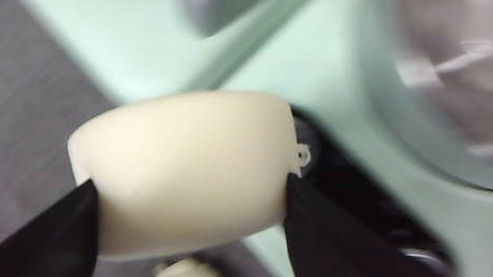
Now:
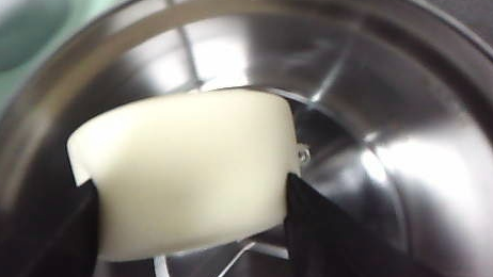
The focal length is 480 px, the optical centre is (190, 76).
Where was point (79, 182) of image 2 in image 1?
on the gripper
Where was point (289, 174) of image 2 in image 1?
on the gripper
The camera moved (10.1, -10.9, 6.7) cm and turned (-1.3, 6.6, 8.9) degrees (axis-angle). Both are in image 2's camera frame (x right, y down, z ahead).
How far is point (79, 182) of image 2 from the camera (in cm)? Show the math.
Match in image 1: it moves with the camera, so can't triangulate
Depth by eye ≈ 11.4 cm
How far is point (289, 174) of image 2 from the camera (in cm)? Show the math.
Match in image 1: it moves with the camera, so can't triangulate
Depth by eye ≈ 11.8 cm
